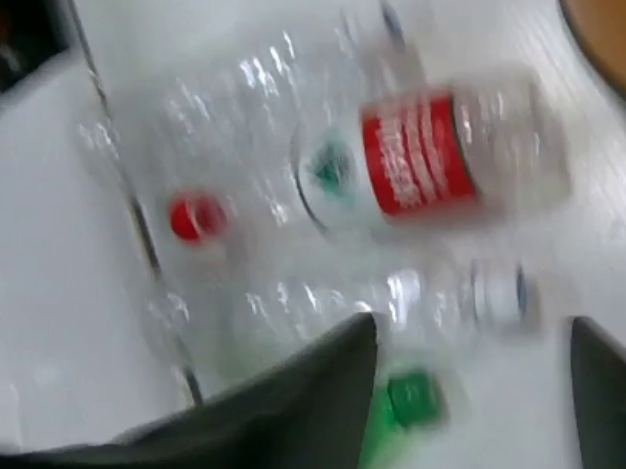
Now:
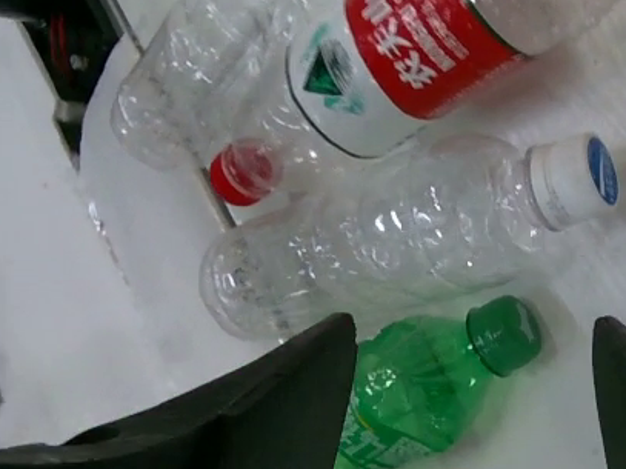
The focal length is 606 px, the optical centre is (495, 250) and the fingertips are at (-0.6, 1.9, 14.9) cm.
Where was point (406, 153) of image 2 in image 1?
[375, 245]
